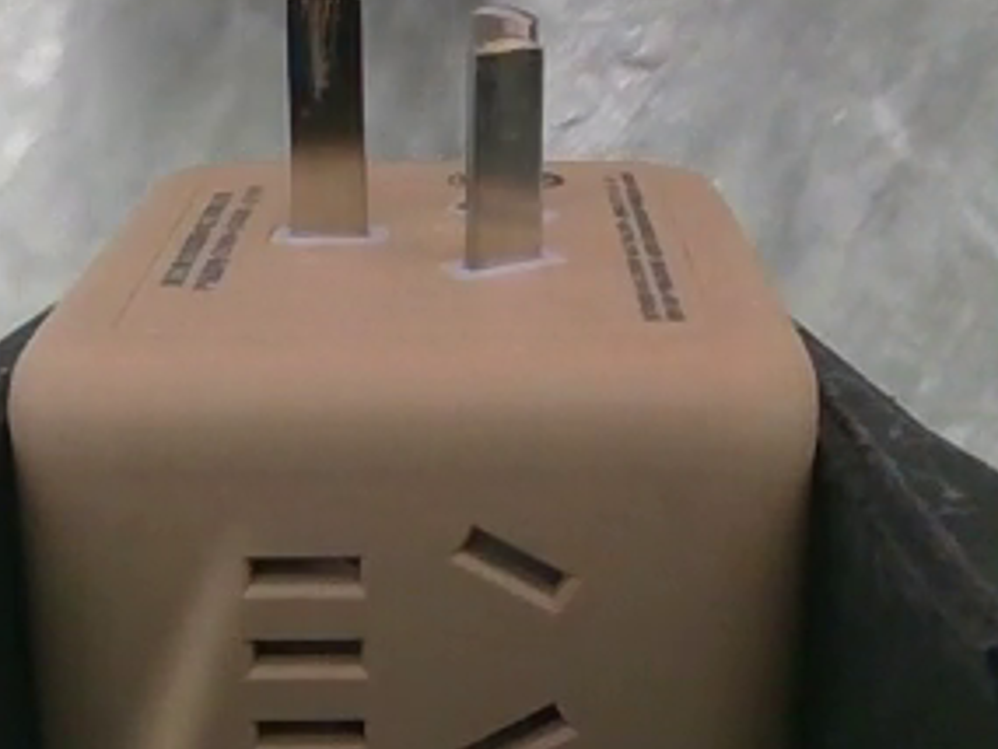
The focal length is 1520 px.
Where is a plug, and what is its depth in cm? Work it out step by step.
Pixel: (414, 407)
Edges: (22, 488), (807, 488)
Apparent size = 807 - 22 = 785 px
Physical size ~ 5.4 cm
Distance from the camera = focal length * physical size / apparent size = 1520 * 5.4 / 785 = 10.5 cm
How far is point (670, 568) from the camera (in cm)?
10.5
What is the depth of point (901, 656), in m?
0.092
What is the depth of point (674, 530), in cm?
10.4
